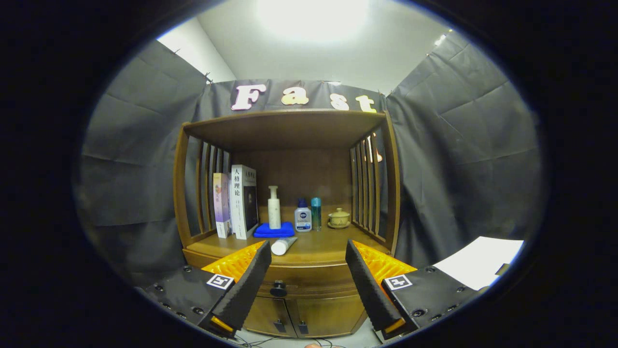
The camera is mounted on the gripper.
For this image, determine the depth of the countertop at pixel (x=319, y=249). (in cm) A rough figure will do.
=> I'd say 38 cm.
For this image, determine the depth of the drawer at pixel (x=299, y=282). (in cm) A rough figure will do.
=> I'd say 28 cm.
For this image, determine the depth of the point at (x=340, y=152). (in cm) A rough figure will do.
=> I'd say 68 cm.
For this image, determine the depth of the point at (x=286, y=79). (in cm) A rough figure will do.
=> I'd say 135 cm.
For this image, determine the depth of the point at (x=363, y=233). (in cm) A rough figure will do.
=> I'd say 48 cm.
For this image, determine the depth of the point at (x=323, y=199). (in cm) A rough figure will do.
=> I'd say 65 cm.
